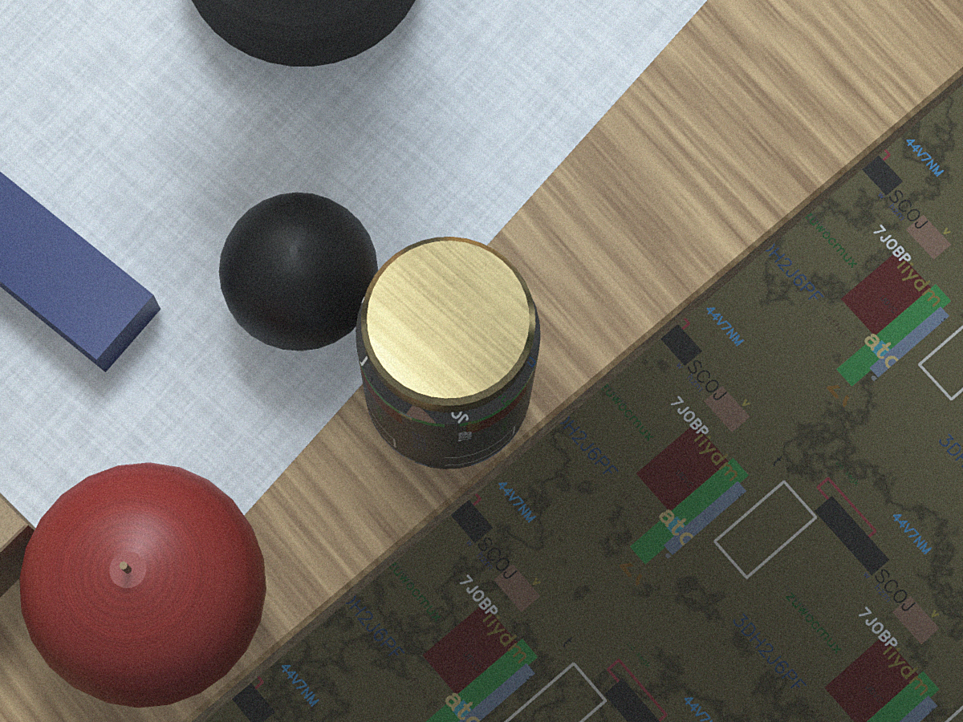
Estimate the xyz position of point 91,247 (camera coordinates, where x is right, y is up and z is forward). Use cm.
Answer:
(-14.1, 4.1, 78.0)

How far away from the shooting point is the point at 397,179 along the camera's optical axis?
0.81 meters

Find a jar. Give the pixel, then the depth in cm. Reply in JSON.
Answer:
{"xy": [448, 351], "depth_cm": 68.3}

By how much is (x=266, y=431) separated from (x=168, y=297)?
6.3 centimetres

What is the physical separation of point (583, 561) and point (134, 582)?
3.157 feet

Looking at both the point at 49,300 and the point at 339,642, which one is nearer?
the point at 49,300

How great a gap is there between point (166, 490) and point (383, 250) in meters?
0.14

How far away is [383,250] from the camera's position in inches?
31.61

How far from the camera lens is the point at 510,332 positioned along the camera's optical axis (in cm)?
68.5

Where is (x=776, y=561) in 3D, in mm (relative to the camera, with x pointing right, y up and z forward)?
(224, -153, 1639)

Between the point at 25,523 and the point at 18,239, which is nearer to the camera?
the point at 25,523

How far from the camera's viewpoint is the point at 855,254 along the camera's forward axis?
1695 millimetres

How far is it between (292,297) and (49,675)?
0.531ft

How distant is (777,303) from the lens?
5.529ft

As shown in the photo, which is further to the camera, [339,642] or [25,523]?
[339,642]

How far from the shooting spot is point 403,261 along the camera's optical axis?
690mm

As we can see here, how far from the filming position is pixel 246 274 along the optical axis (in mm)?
748

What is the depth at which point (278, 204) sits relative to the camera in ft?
2.48
